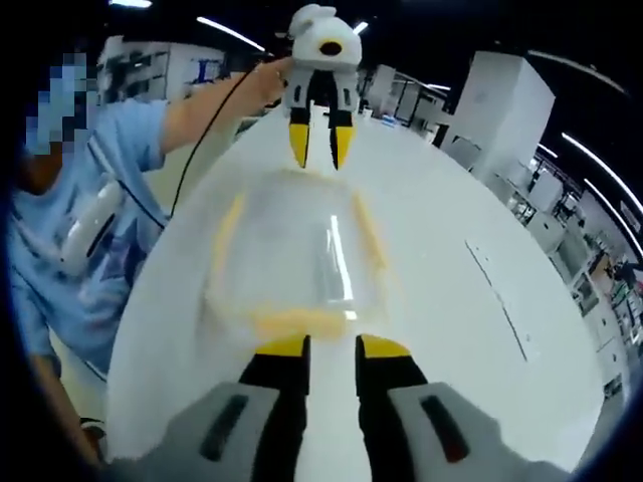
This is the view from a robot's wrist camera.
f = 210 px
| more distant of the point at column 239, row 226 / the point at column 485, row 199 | The point at column 485, row 199. |
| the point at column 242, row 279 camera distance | 9.0 inches. |
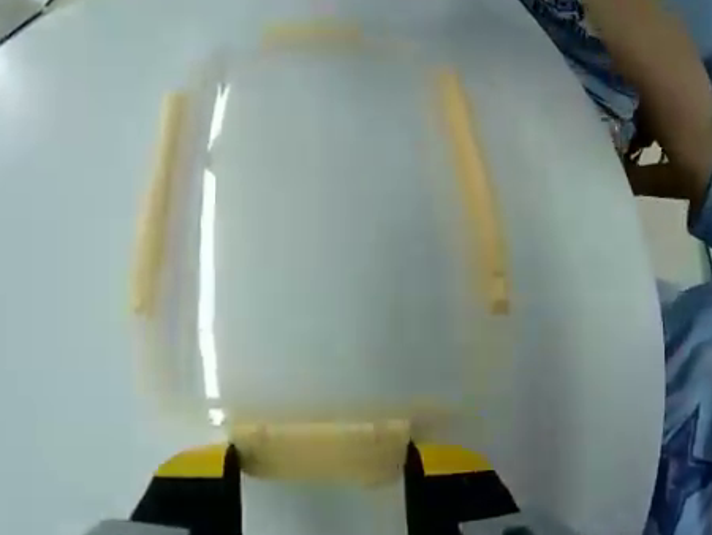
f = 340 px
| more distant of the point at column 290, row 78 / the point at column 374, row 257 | The point at column 290, row 78. |
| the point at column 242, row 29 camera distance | 6.7 inches. |
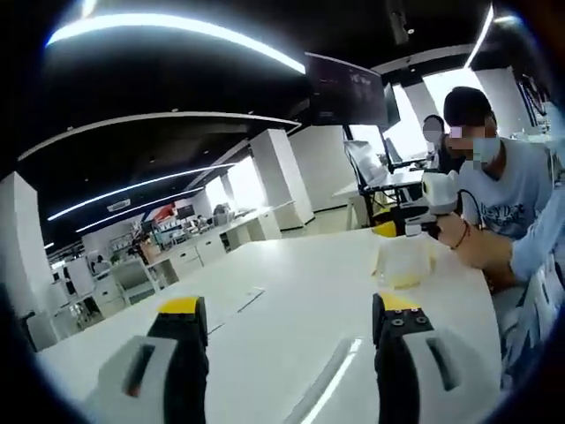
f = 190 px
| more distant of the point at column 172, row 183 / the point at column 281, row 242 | The point at column 172, row 183. |
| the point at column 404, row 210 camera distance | 13.3 inches. |
